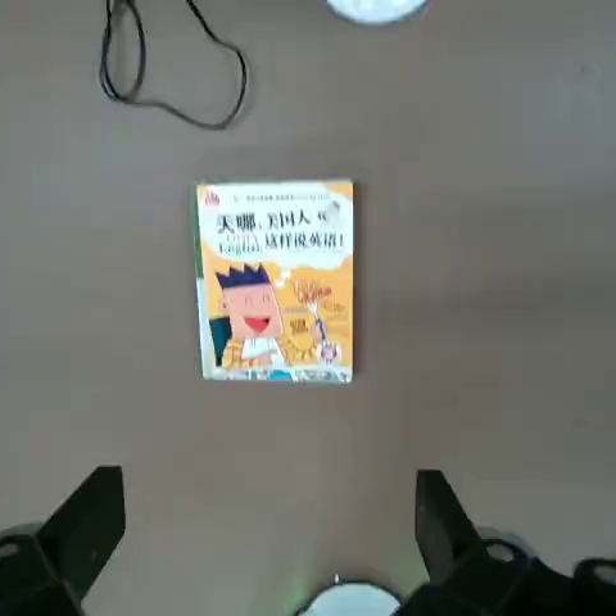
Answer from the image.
whats the distance to the orange-yellow book @ [277, 284] from the gripper fingers
A rough figure will do.
Estimated at 44cm.
